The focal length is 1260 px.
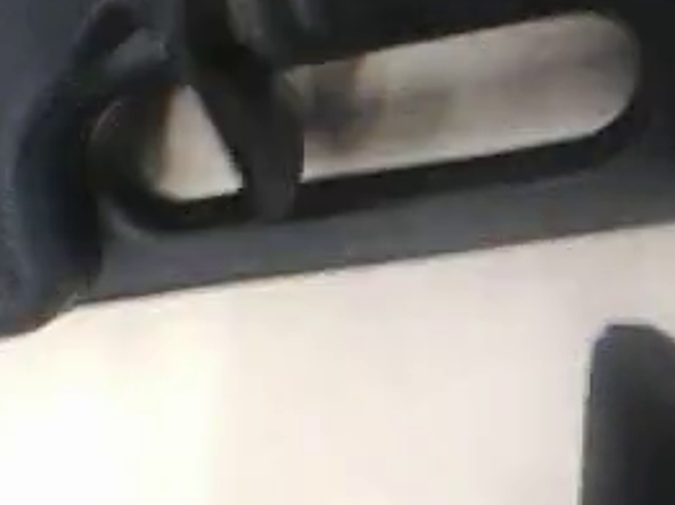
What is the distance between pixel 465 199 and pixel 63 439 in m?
0.137

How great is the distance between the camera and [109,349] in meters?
0.283

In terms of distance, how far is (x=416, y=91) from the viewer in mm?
250

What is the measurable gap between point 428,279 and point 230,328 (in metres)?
0.045

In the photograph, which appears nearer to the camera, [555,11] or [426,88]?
[555,11]

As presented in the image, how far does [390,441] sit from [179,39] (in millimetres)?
118

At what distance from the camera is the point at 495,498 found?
277mm

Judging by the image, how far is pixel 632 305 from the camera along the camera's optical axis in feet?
0.846

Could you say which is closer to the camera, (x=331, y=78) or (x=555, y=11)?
(x=555, y=11)

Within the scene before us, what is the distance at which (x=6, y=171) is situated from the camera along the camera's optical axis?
0.206 m

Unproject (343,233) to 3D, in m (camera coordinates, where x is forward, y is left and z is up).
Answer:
(0.201, -0.001, 0.003)

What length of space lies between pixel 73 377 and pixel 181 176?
0.190ft

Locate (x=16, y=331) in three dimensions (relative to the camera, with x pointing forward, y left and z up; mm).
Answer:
(219, 56, -14)

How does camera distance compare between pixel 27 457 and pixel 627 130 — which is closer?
pixel 627 130

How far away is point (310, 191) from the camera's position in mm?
206

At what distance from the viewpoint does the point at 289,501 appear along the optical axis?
0.287 meters

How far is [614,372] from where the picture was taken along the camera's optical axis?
10.9 centimetres

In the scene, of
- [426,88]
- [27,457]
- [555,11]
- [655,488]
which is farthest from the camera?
[27,457]

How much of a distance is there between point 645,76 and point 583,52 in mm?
57

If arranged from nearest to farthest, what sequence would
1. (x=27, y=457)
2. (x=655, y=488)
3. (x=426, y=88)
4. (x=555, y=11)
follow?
(x=655, y=488) < (x=555, y=11) < (x=426, y=88) < (x=27, y=457)

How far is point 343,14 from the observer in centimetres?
19.0

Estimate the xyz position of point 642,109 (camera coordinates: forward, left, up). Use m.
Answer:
(0.188, -0.044, 0.021)

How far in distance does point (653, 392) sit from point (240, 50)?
0.108 metres
